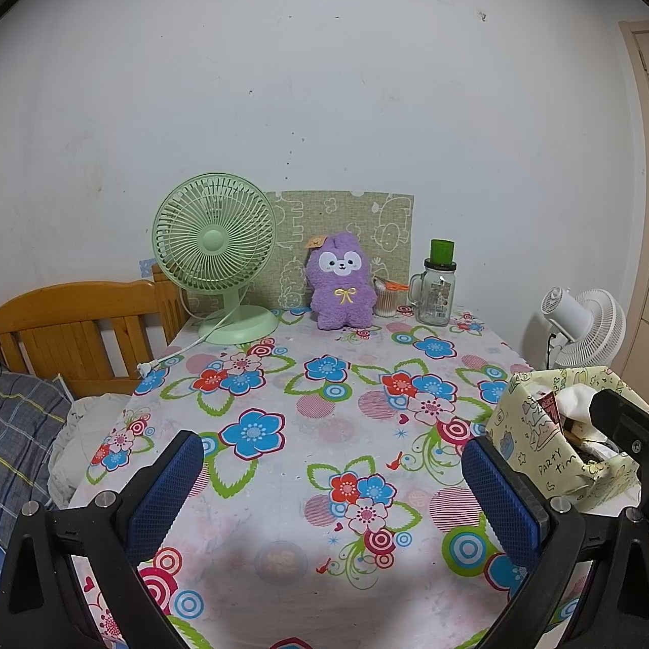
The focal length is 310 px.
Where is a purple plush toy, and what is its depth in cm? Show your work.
Pixel: (337, 270)
Endpoints: (312, 286), (369, 278)
Span in the image = √((369 - 312)² + (286 - 278)²) = 58 px
True span ≈ 12.1 cm
Distance from the camera = focal length × true span / span in the image = 310 × 12.1 / 58 = 64.7 cm
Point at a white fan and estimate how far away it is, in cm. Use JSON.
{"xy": [590, 320], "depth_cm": 66.0}
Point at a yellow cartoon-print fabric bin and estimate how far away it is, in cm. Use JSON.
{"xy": [525, 434], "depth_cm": 26.9}
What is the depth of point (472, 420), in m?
0.387
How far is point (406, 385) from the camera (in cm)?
46.7
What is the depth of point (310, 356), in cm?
54.8
